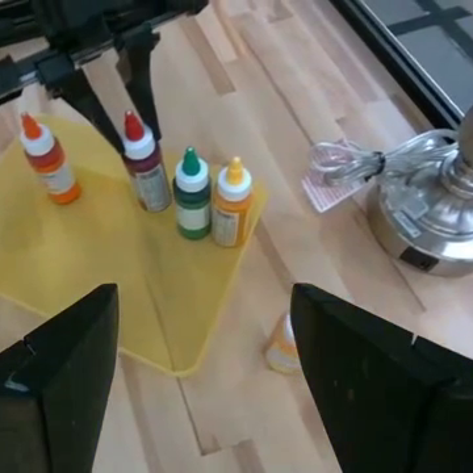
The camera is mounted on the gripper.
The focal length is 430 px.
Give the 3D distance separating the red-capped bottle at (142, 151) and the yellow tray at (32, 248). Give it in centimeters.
17.6 centimeters
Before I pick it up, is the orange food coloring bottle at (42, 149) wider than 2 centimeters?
Yes
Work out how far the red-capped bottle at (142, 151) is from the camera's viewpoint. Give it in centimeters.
34.3 centimeters
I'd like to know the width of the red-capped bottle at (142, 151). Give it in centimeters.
3.1 centimeters
